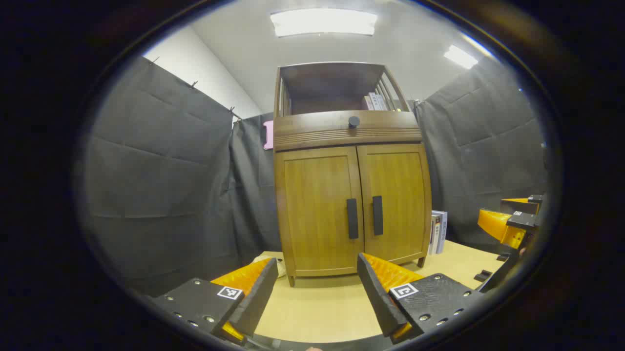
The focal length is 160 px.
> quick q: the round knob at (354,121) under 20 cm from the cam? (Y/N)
N
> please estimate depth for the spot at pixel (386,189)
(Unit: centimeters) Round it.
46 cm
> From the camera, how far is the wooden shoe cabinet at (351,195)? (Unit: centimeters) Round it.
48 cm
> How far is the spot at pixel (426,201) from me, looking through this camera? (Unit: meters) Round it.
0.42 m
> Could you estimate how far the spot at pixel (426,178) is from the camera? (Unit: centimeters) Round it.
42 cm
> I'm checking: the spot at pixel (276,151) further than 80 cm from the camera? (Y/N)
N
